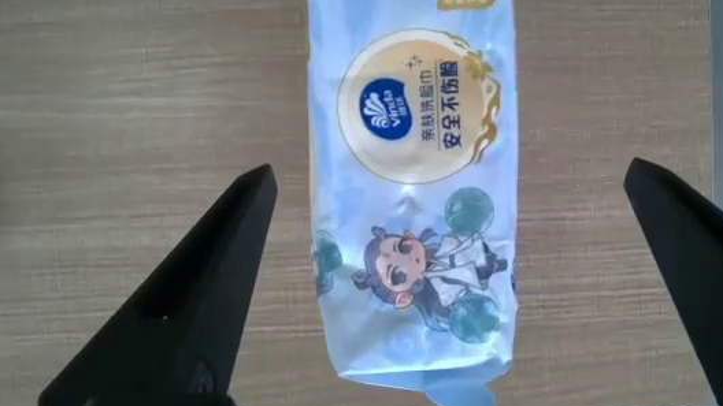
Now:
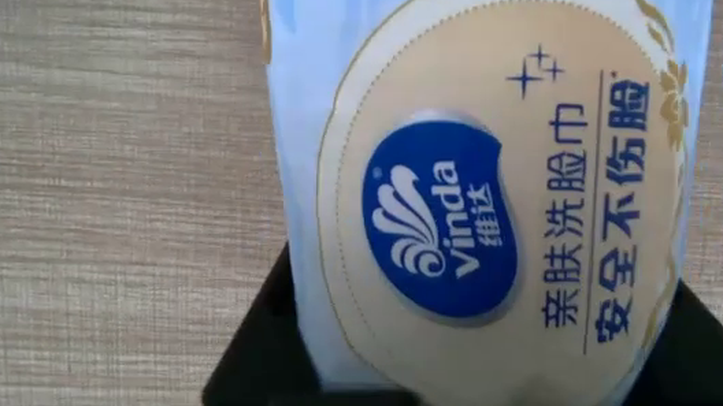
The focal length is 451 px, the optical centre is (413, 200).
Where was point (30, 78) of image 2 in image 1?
[142, 104]
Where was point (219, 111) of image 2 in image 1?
[254, 112]
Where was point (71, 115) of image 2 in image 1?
[167, 123]
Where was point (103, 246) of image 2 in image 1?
[191, 202]
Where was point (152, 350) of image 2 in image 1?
hidden
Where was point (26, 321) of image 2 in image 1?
[148, 253]
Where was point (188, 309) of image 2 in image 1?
hidden
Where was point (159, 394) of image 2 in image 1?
hidden
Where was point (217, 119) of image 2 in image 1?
[253, 117]
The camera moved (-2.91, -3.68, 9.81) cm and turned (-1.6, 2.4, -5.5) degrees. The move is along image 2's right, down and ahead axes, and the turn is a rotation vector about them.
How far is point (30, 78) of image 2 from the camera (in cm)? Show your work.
Match in image 1: (142, 104)
Lens distortion: small
Without the rotation = (142, 104) rotated by (1.6, -2.4, 5.5) degrees = (125, 61)
Shift in x = 125 - 30 = 95 px
Pixels from centre = 125 - 413 = -288 px
Depth = (focal length × move right - pixels from centre × move ahead) / shift = (451 × (-2.91) - (-288) × 9.81) / 95 = (-1312.41 - (-2825.28)) / 95 = 1512.87 / 95 = 15.9 cm
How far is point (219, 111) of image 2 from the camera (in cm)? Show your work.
Match in image 1: (254, 112)
Lens distortion: small
Without the rotation = (254, 112) rotated by (1.6, -2.4, 5.5) degrees = (241, 81)
Shift in y = 81 - 111 = -30 px
Pixels from centre = 81 - 200 = -119 px
Depth = (focal length × move down - pixels from centre × move ahead) / shift = (451 × (-3.68) - (-119) × 9.81) / (-30) = (-1659.68 - (-1167.39)) / (-30) = -492.29 / (-30) = 16.4 cm
